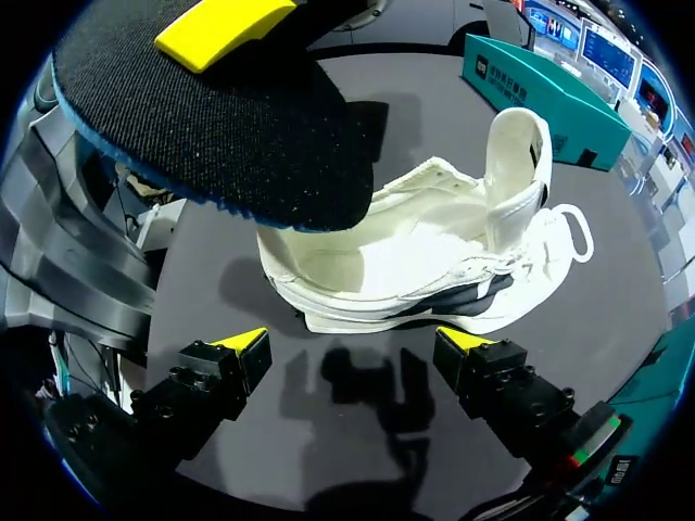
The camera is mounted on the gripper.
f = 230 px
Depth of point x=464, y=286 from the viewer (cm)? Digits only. 12.7
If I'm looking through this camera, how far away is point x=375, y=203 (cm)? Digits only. 15.6
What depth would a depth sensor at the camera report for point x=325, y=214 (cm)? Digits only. 7.3
